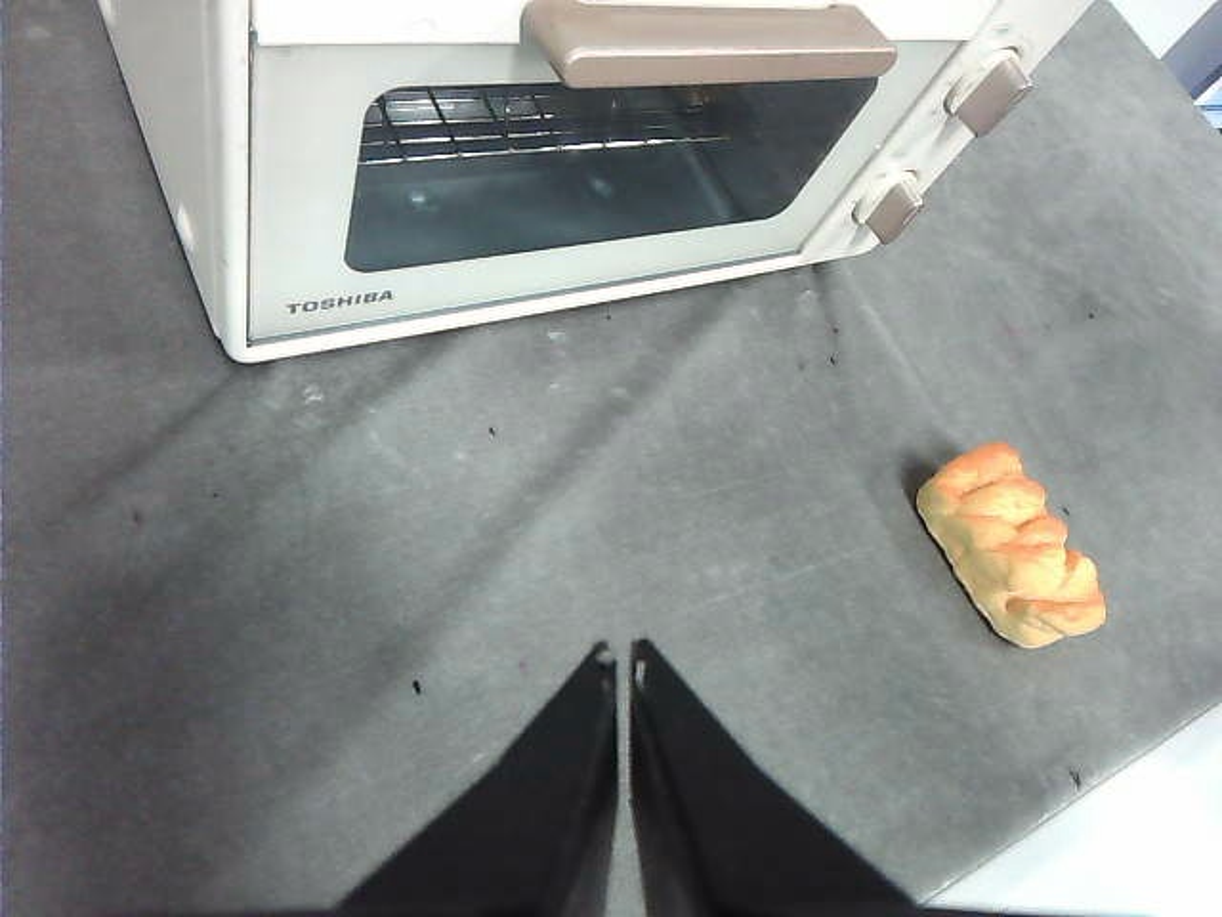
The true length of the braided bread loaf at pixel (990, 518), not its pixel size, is 10.2 cm.
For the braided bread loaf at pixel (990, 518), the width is 5.5 cm.
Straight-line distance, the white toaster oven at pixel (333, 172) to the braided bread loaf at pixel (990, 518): 34.2 cm.
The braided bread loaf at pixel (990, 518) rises 5.0 cm from the table.
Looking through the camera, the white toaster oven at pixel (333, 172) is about 27.5 cm away.
